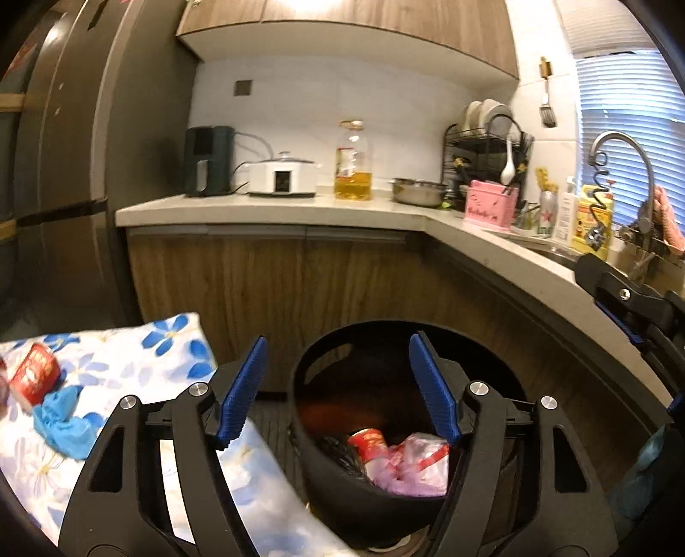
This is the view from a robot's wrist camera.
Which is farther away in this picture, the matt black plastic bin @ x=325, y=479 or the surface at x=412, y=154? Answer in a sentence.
In this photo, of the matt black plastic bin @ x=325, y=479 and the surface at x=412, y=154, the more distant one is the surface at x=412, y=154.
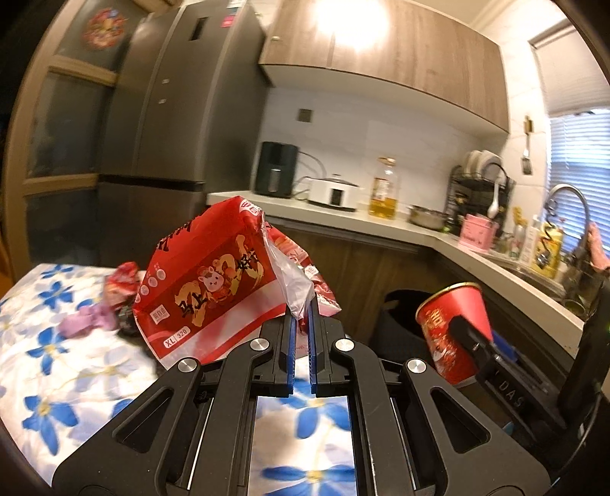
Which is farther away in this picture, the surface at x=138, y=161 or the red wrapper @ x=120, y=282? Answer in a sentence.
In this photo, of the surface at x=138, y=161 and the red wrapper @ x=120, y=282, the more distant one is the surface at x=138, y=161.
